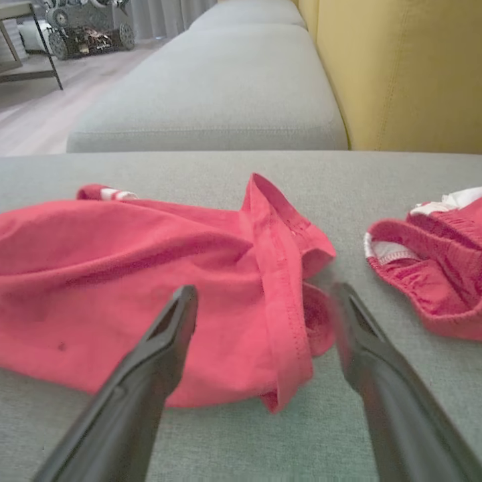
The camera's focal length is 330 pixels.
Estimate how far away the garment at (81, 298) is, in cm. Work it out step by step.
Physical span ≈ 12.7 cm
Endpoints: (77, 388), (88, 186)
Span in pixels = √((88 - 77)² + (388 - 186)²) = 202 px
Depth = focal length · physical span / span in pixels = 330 · 12.7 / 202 = 20.7 cm
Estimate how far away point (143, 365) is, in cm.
7.6
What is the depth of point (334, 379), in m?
0.199
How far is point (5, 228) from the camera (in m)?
0.188
